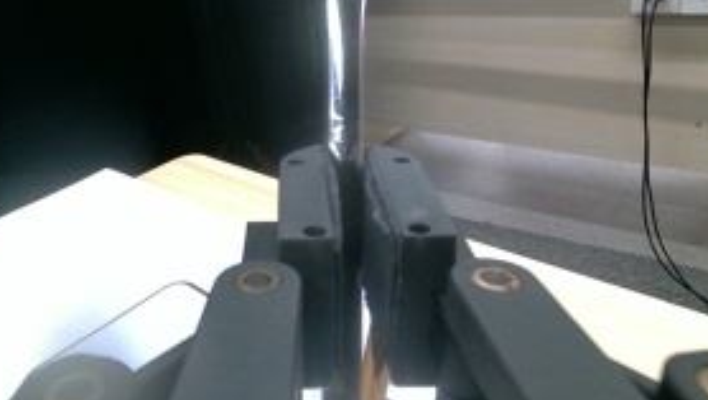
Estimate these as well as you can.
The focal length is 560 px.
Checking: how far is the spot at pixel column 546, row 197 from my camera right now?
A. 1.06 metres
B. 1.70 metres
Answer: B.
How far would I have to move to get from the spot at pixel column 546, row 197 to the spot at pixel column 138, row 268 in a straight line?
A. 1.50 metres
B. 3.13 metres
Answer: A.
Looking at this photo, what's the depth of the spot at pixel column 497, row 217?
A. 3.00 metres
B. 0.89 metres
C. 1.64 metres
Answer: C.
How far does the camera sit from the spot at pixel column 238, row 248?
A. 0.67 metres
B. 0.40 metres
Answer: B.
